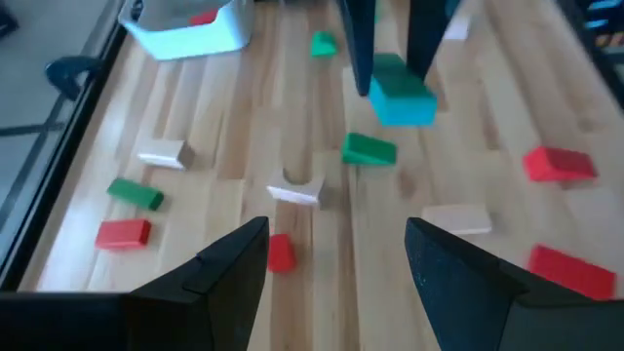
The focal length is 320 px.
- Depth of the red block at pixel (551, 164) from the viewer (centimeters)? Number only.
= 32.0
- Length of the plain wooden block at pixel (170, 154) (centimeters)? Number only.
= 6.9
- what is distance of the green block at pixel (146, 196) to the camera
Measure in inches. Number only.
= 15.7
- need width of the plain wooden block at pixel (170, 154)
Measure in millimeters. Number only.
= 35
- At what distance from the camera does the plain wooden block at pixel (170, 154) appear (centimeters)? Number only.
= 40.5
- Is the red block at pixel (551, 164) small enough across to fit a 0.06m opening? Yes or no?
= yes
